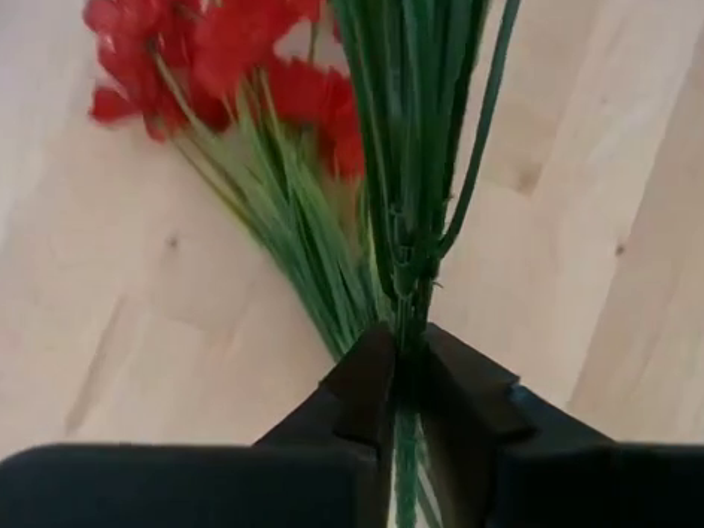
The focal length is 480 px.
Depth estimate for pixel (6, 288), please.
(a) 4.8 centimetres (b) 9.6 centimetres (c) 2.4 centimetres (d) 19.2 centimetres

(d) 19.2 centimetres

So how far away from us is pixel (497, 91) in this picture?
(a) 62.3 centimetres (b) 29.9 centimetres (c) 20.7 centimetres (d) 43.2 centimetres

(c) 20.7 centimetres

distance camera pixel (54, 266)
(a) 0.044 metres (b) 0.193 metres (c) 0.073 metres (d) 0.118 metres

(b) 0.193 metres

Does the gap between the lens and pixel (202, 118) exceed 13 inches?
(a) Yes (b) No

(b) No

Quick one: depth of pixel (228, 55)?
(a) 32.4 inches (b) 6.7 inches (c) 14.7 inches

(b) 6.7 inches

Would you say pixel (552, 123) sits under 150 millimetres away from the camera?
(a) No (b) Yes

(a) No

